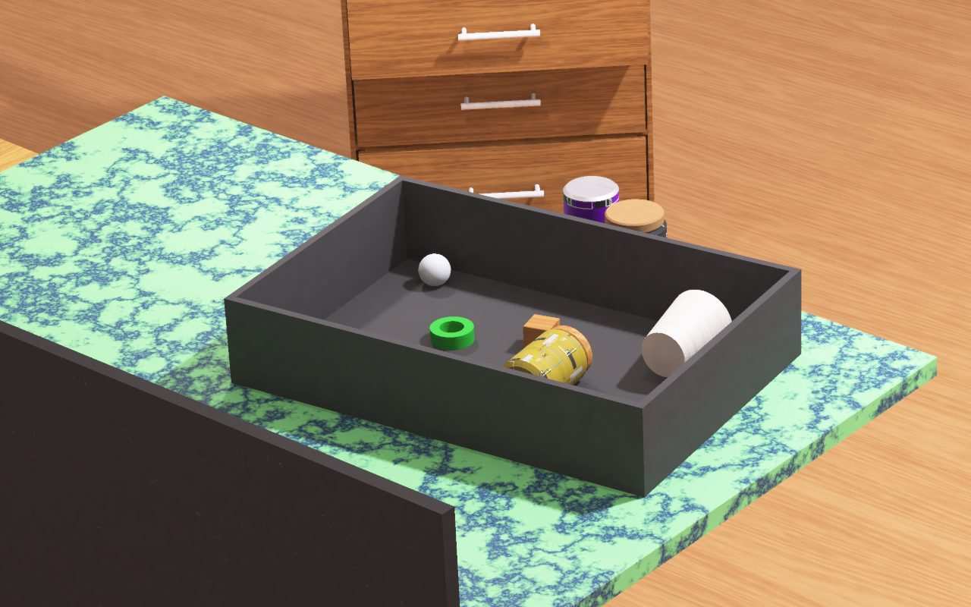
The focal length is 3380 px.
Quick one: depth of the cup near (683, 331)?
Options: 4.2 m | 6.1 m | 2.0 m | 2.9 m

4.2 m

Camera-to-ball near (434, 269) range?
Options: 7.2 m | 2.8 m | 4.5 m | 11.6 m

4.5 m

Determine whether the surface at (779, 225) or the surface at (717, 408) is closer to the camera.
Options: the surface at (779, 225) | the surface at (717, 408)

the surface at (717, 408)

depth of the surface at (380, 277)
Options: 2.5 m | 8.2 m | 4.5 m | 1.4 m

4.5 m

